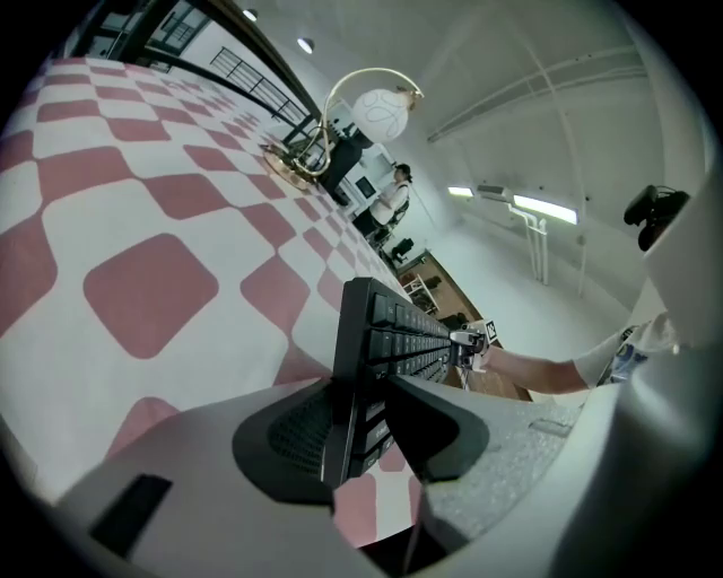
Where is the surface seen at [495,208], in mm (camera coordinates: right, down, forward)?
(3254, -2009, 3274)

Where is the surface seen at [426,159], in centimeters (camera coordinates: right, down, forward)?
(207.8, -416.9, 444.0)

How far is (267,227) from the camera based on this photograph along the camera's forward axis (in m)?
0.21

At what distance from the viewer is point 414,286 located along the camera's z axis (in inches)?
151.11

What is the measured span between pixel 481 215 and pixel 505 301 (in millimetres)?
2810

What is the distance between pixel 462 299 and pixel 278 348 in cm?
413.7

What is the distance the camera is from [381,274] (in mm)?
621

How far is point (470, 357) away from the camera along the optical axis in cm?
41.5

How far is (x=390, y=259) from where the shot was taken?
6.18m

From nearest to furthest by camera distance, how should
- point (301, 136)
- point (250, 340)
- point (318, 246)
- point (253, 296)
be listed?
point (250, 340) → point (253, 296) → point (318, 246) → point (301, 136)

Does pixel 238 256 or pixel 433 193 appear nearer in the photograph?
pixel 238 256

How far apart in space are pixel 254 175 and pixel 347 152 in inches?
34.60

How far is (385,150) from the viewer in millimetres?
4435

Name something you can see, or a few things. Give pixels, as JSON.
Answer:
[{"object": "keyboard", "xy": [389, 329]}]

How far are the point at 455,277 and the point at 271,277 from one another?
4.64m

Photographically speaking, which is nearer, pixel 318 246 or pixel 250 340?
pixel 250 340

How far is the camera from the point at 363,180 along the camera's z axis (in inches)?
79.35

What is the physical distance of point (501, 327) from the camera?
8.196ft
